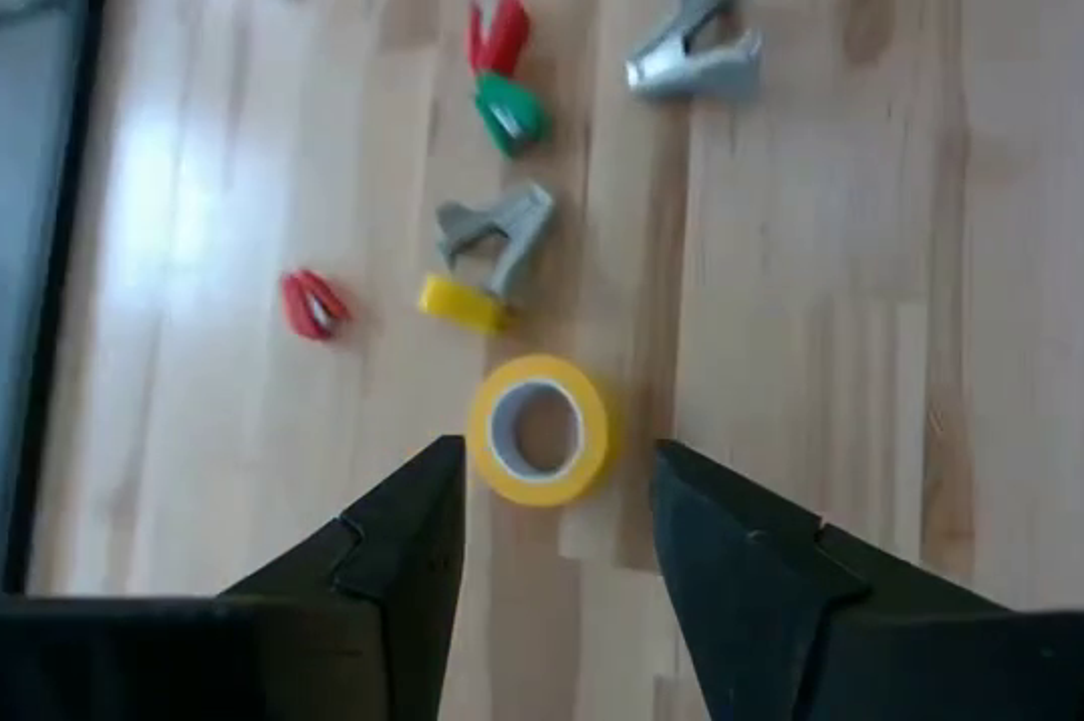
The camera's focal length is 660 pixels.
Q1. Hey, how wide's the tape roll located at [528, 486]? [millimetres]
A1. 62 mm

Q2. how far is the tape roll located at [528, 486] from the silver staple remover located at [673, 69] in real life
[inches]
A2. 7.1 in

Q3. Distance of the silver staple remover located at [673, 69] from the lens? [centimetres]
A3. 26.8 cm

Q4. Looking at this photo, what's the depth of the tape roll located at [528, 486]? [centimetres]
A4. 26.4 cm

